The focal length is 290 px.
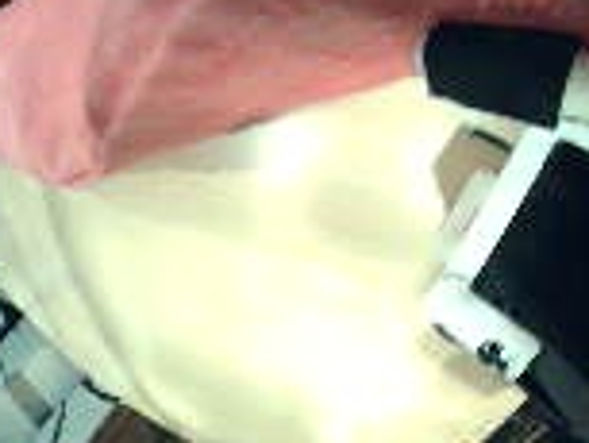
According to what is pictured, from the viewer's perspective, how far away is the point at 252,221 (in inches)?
3.94

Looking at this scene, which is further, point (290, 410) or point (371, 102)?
point (290, 410)

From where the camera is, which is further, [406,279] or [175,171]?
[175,171]

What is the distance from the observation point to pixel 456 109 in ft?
0.199

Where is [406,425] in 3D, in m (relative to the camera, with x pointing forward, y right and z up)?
(0.111, 0.051, -0.099)

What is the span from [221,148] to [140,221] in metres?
0.061

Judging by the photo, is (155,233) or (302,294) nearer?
(302,294)

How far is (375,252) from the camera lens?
0.084 metres

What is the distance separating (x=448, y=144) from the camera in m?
0.064

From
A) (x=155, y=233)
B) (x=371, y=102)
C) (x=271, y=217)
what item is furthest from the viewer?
(x=155, y=233)

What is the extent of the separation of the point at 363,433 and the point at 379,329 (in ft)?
0.274

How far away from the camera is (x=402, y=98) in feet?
0.215

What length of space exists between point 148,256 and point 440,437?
0.170m

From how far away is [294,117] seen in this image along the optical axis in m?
0.080

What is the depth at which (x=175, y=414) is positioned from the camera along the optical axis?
0.795 feet

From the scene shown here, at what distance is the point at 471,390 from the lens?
8.7cm

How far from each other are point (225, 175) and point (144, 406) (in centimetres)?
32.5

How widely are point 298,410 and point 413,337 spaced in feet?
0.307

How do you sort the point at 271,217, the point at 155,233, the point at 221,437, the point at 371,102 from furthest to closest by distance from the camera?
the point at 221,437 → the point at 155,233 → the point at 271,217 → the point at 371,102

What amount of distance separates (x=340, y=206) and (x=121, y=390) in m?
0.369

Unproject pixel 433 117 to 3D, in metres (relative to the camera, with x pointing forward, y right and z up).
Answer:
(0.064, 0.031, 0.026)

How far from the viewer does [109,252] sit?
0.153m

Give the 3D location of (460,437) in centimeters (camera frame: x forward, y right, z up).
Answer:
(9.9, 7.7, -10.4)
